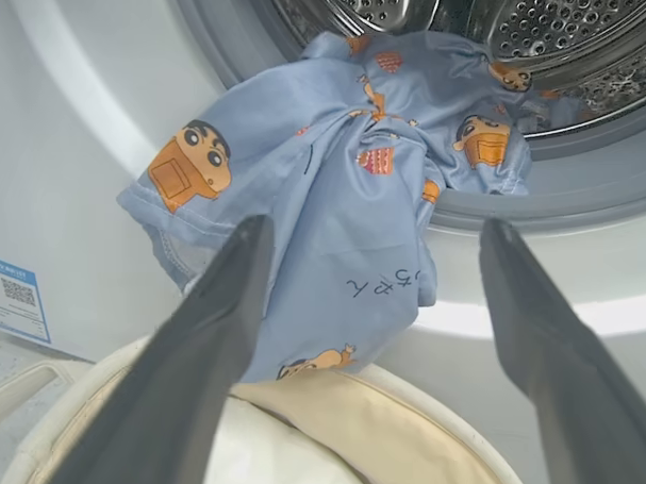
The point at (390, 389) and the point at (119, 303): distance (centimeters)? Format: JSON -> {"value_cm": 22.0}
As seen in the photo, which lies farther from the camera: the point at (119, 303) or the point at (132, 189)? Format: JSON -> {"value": "point at (119, 303)"}
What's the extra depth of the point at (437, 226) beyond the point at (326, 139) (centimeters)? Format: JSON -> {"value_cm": 5.3}
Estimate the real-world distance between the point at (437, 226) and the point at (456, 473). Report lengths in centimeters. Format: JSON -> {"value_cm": 17.9}
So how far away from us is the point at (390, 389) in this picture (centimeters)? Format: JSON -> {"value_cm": 37.8}
